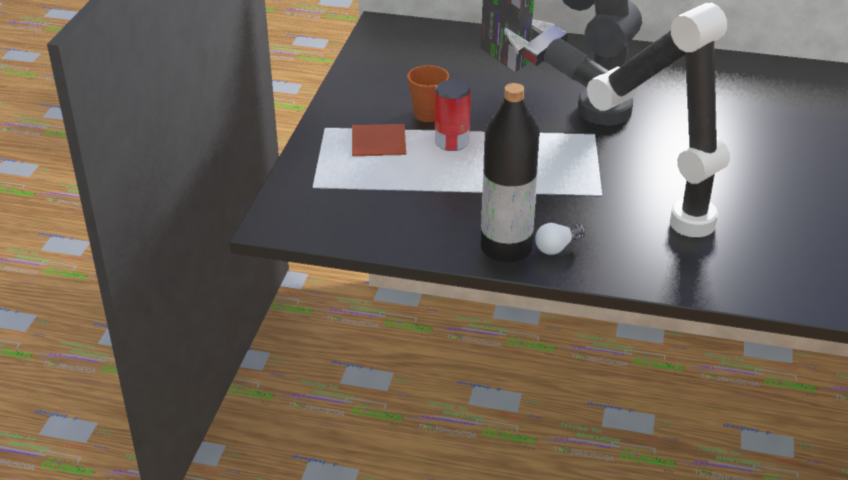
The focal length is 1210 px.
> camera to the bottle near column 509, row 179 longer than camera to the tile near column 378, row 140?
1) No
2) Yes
1)
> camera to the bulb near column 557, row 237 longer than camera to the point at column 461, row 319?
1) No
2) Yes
1)
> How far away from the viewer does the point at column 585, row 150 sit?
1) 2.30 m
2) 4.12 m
1)
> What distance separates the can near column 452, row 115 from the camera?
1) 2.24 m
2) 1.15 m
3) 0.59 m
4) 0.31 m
1)
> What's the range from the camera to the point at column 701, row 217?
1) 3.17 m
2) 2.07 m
2)
